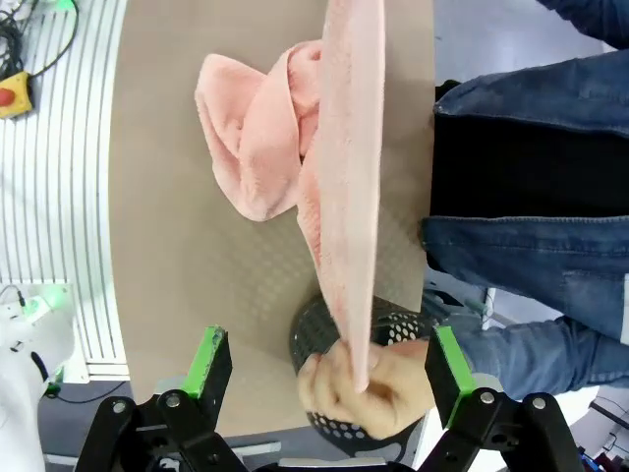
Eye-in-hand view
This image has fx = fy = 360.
Input: Tell me the distance from the viewpoint to the surface at (32, 256). In centimetres, please.
Output: 58.6 cm
Input: Given the surface at (442, 229) and the surface at (189, 145), return the one closer to the camera.
Output: the surface at (189, 145)
Input: Measure the straight-line distance from the surface at (442, 229) to the surface at (439, 115). In centimetres, please.
Output: 23.0 cm
Input: Find how much deeper the surface at (439, 115) is than the surface at (533, 366) in this image. In centimetres, please.
Output: 29.8 cm
Input: The surface at (286, 102) is how far from the camera? In centimetres, please.
Output: 50.7 cm
Input: Along the viewing direction, how far away is the surface at (434, 256)? In centimetres, please.
Output: 67.1 cm
